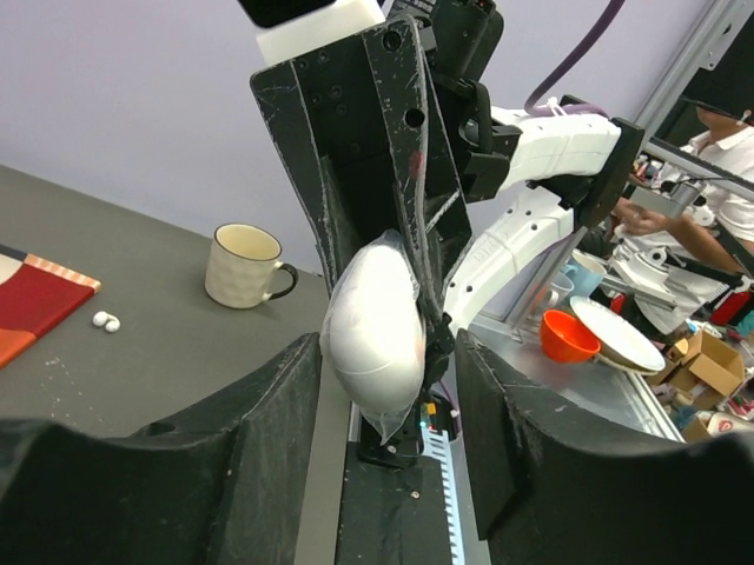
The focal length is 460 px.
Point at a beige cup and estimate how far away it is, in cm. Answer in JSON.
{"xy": [244, 253], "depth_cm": 62.5}
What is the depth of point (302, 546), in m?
0.40
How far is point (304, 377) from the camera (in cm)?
12.4
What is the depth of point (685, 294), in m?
1.27
